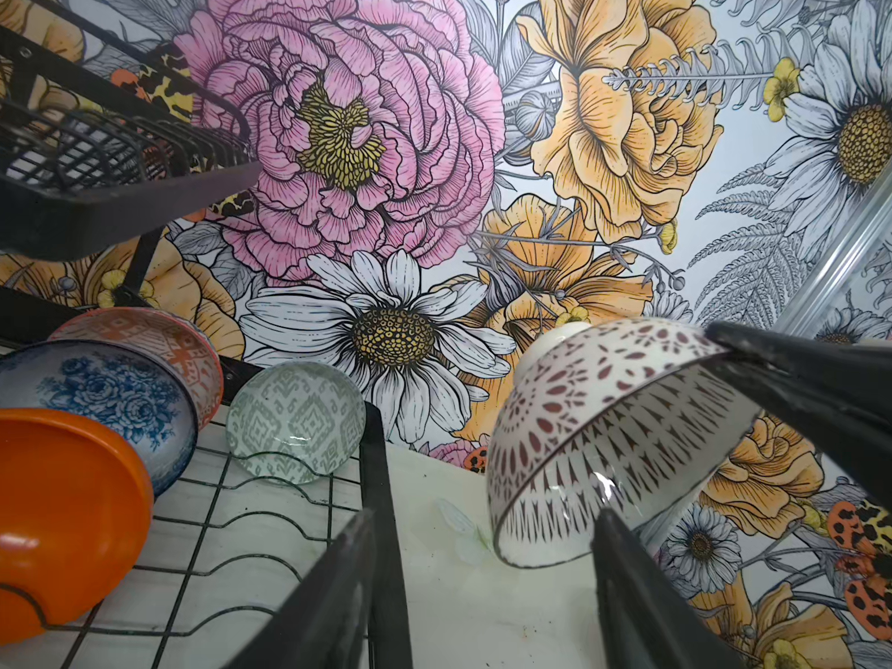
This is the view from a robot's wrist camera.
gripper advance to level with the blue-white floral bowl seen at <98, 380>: 0.159 m
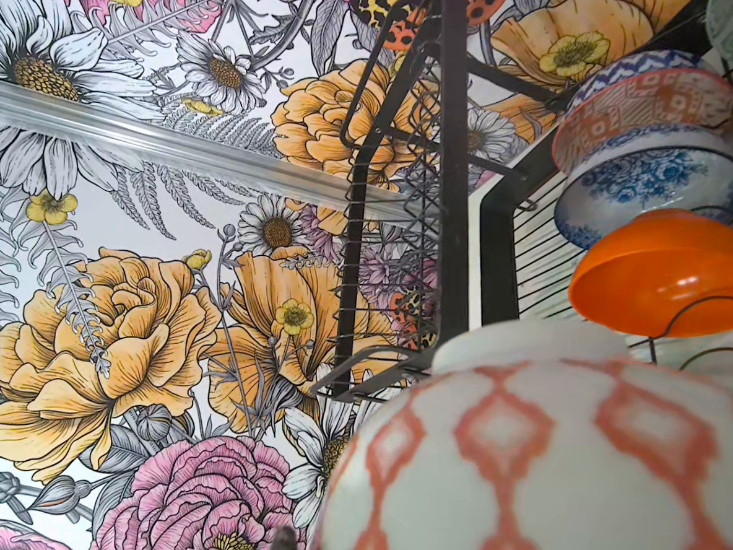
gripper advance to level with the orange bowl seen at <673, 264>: 0.215 m
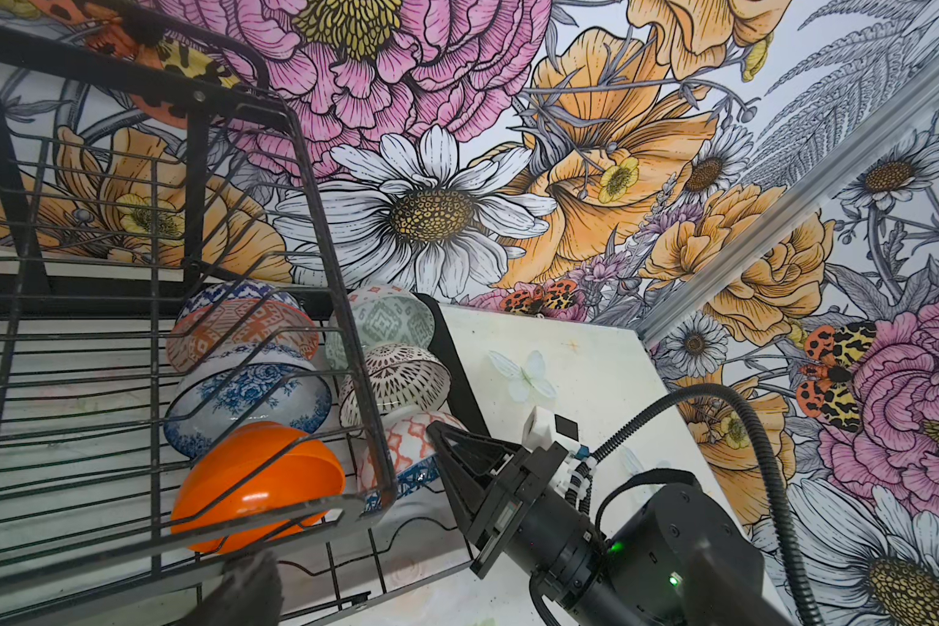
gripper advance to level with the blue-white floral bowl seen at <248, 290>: 0.255 m
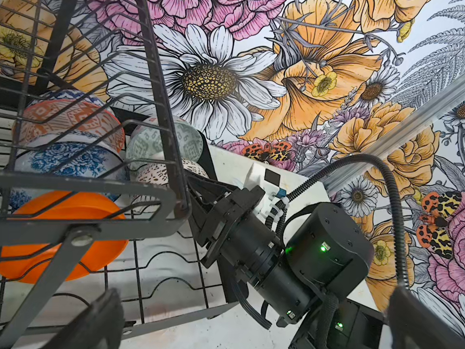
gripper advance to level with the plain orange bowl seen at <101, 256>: 0.164 m
